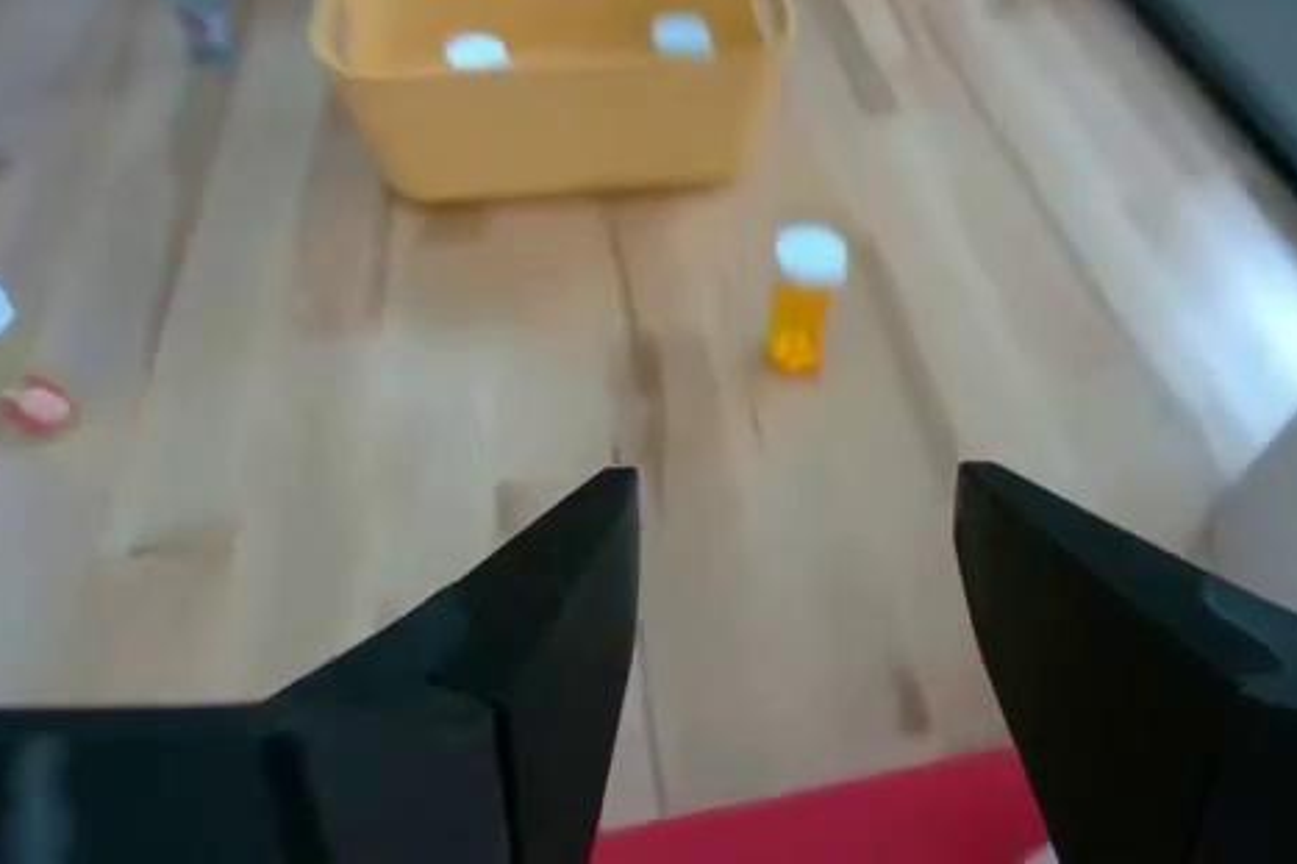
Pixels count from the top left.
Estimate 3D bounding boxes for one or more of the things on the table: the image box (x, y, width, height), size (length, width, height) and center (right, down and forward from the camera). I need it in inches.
1. orange pill bottle: [767, 222, 80, 153]; [0.9, 0.8, 2.3]; [2.3, -1.9, 13.4] in

